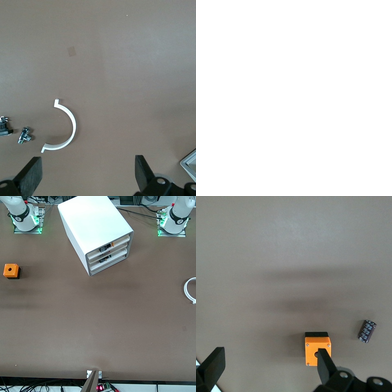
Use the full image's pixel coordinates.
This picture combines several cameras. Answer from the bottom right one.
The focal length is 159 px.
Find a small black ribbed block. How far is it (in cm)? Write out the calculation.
Pixel: (366, 331)
Opposite edges: (361, 341), (371, 321)
Size in the image = sqrt((371 - 361)^2 + (341 - 321)^2) = 22 px
Physical size: about 6.6 cm
Distance from the camera = focal length * physical size / size in the image = 159 * 6.6 / 22 = 47.7 cm
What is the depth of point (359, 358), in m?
0.51
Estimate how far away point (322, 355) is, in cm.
13.2
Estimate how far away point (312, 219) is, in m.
0.41
